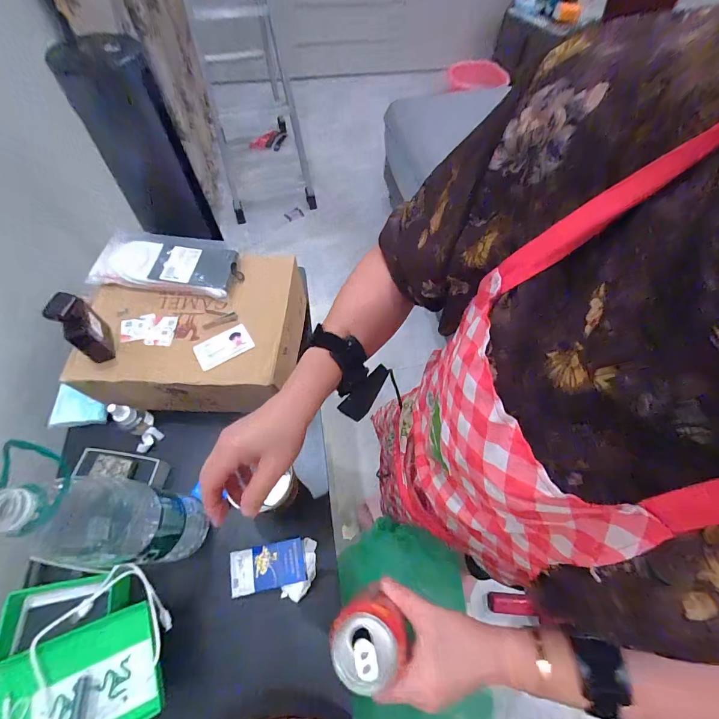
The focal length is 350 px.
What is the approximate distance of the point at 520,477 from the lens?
0.687 feet

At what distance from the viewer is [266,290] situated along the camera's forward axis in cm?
57.9

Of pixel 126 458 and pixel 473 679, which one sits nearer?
pixel 473 679

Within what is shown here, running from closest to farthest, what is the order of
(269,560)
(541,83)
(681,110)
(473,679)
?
(681,110), (541,83), (473,679), (269,560)

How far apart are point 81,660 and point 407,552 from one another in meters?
0.42

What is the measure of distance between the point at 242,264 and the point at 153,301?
0.480 feet

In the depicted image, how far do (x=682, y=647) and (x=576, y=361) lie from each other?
165 mm

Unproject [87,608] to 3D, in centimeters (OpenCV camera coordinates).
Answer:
(-32.7, 29.9, 42.6)

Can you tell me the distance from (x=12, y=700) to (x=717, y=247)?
2.230ft

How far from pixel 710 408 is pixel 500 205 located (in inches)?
5.89

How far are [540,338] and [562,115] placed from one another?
0.382 feet

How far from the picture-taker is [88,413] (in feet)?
1.82

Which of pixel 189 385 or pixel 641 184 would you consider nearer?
pixel 641 184

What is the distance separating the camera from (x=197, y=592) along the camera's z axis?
515 mm

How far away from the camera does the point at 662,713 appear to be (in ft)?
0.84

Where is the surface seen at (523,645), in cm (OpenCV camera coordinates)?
(14.0, 24.4, 30.1)

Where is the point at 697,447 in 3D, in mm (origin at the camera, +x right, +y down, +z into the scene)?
(161, 42, 169)

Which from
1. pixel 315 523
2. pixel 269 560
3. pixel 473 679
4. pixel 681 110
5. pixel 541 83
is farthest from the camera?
pixel 315 523

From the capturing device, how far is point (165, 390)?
0.52 m

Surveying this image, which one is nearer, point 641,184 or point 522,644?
point 641,184

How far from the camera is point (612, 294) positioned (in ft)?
0.59

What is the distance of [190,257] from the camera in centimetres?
56.1

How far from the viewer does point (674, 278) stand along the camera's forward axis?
16.1 cm
